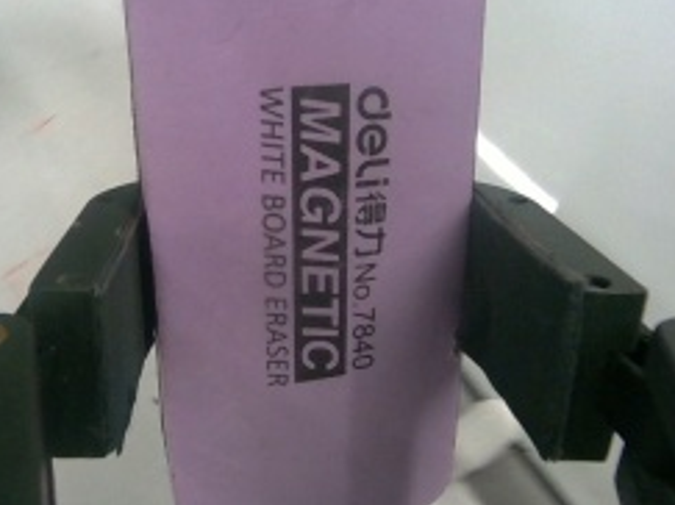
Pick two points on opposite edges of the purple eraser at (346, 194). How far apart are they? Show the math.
Actual size ≈ 4.5 cm
Endpoints: (145, 194), (468, 194)
Size in the image = 468 − 145 = 323 px
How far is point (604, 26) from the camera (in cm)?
34.6
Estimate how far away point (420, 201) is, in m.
0.084
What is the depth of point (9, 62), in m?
0.314
